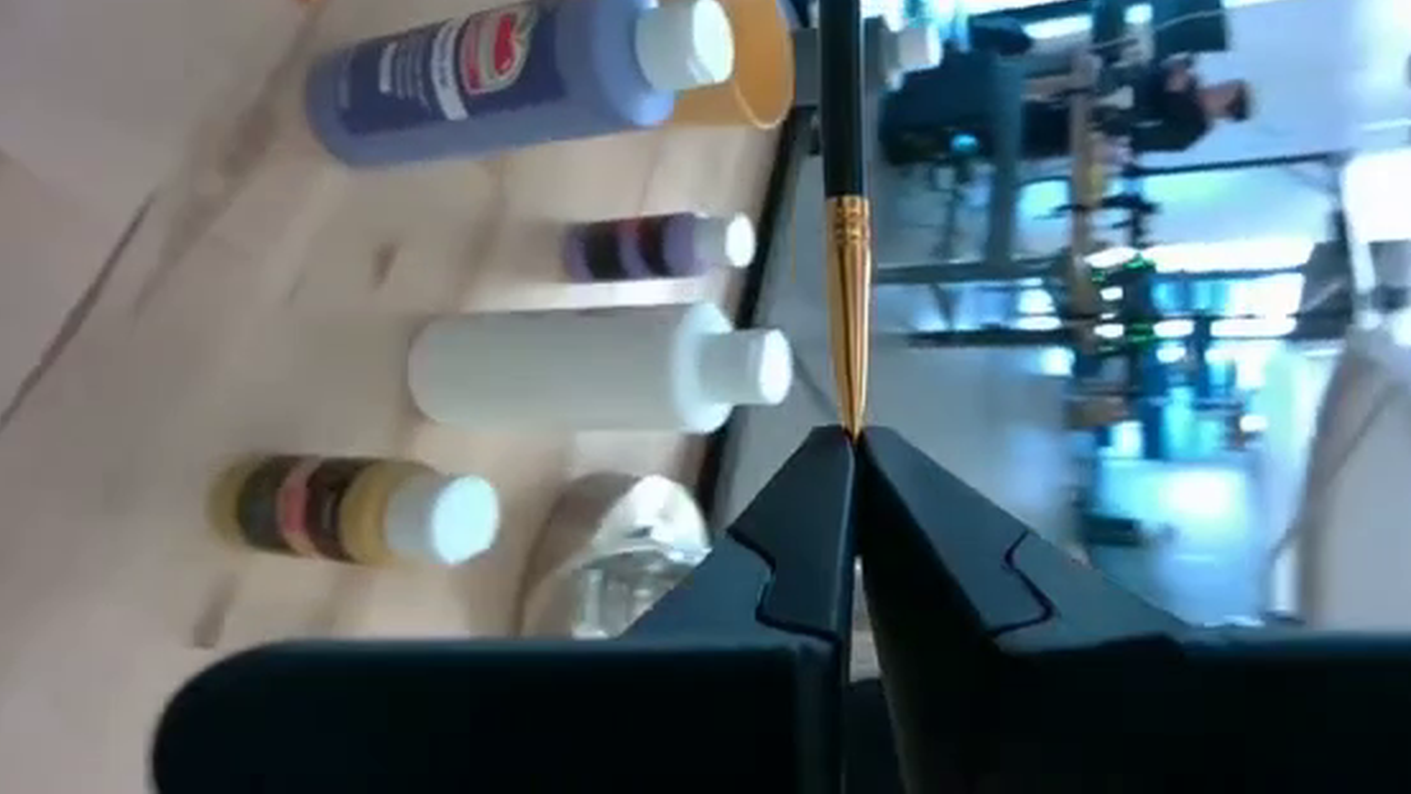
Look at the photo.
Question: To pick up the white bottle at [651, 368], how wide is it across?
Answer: about 45 mm

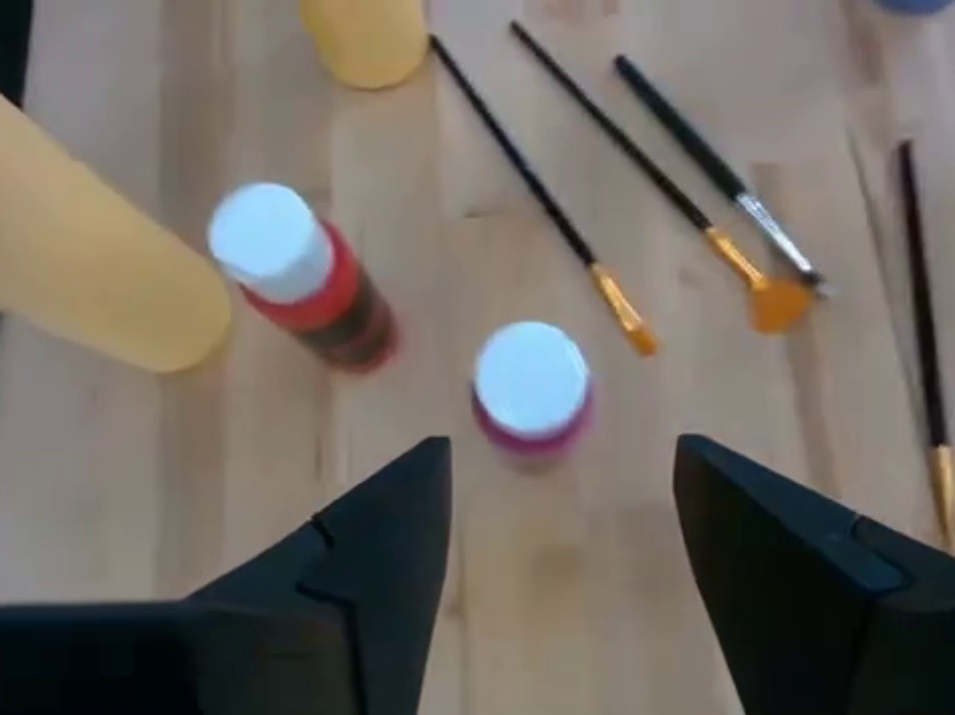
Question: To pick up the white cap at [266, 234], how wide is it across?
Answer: about 27 mm

